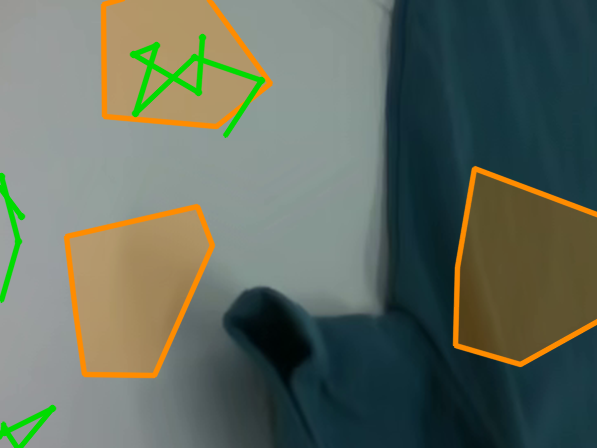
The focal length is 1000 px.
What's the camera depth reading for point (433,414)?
26.2 centimeters.
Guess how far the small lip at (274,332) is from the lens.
24.0 centimeters.
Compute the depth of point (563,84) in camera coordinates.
40.3 centimeters.
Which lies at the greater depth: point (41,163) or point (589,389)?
Point (589,389).
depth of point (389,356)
26.2 centimeters.
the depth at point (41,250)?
20.4 centimeters.
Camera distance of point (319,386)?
24.0 centimeters.
